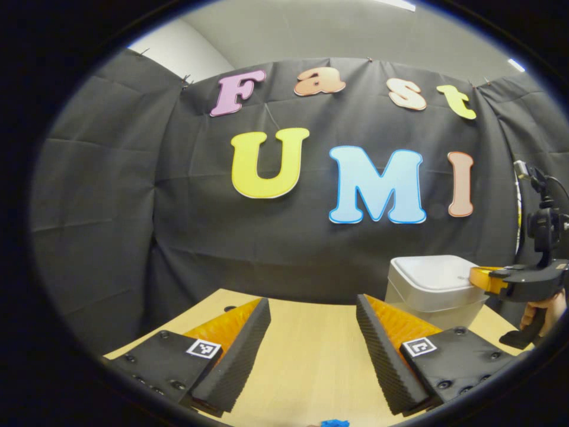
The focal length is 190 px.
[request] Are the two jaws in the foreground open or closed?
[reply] Open, with a wide gap
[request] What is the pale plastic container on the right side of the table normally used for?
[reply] It is normally used for holding or storing things.
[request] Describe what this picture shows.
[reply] A gripper's two jaws reach over a light wooden table towards a black curtain with colourful letters on it, while another gripper on the right is at a pale plastic container.
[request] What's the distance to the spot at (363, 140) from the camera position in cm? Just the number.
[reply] 69.6
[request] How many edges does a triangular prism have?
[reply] Nine edges
